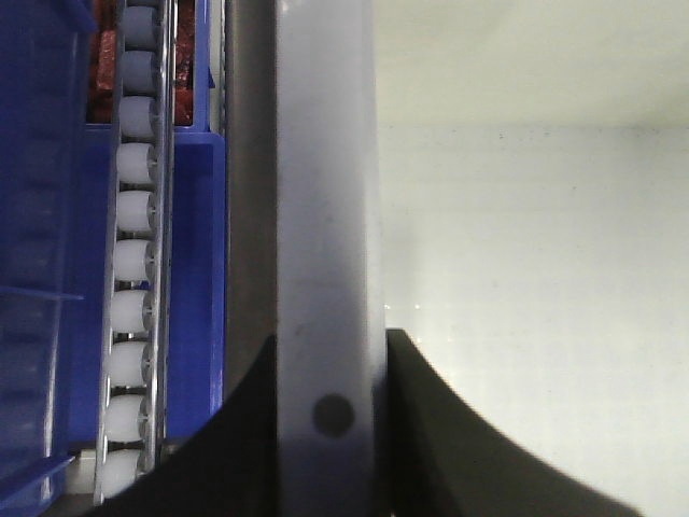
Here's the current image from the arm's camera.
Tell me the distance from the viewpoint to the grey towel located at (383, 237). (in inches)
no grey towel in view
The point at (392, 399) and the roller track located at (134, 280): which of them is farther from the lens?
roller track located at (134, 280)
What's the range from the camera to the point at (403, 312)? (in inches)
12.1
